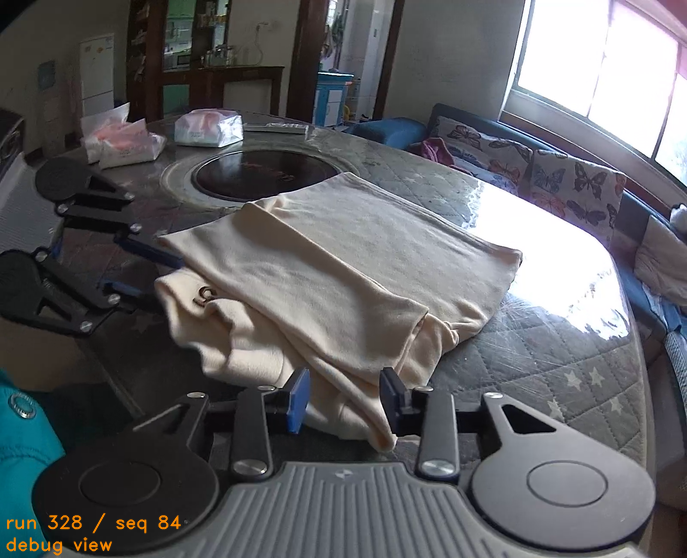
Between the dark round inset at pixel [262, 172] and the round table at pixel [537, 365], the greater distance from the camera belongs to the dark round inset.
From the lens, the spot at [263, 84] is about 209.4 cm away.
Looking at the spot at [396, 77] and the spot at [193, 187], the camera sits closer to the spot at [193, 187].
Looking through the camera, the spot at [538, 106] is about 180.3 cm away.
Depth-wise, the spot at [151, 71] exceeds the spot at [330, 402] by 245.9 cm.
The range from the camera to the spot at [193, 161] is 46.9 cm.
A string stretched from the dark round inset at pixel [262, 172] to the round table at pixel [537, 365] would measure 44.9 cm.
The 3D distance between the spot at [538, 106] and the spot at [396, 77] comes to 116.6 cm.
